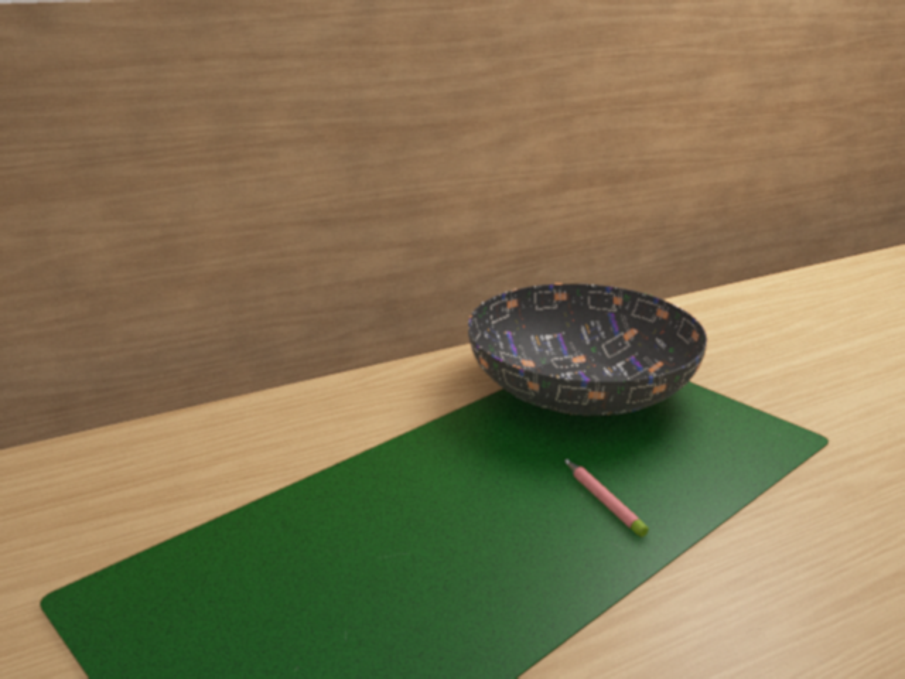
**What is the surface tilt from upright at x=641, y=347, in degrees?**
55 deg

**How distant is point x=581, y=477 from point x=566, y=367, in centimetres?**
23.4 cm

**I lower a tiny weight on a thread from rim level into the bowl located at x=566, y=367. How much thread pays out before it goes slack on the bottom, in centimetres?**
7.2 cm

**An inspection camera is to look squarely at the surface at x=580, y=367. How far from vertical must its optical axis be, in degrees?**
1 deg

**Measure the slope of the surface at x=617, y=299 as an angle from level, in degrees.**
79 deg

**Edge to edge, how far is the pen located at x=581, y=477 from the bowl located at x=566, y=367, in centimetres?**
5.6 cm

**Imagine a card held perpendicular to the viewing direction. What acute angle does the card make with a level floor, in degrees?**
65 deg

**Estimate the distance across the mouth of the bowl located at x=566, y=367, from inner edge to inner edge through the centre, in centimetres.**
25.1 cm

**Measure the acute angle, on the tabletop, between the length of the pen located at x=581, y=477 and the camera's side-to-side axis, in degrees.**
64 deg

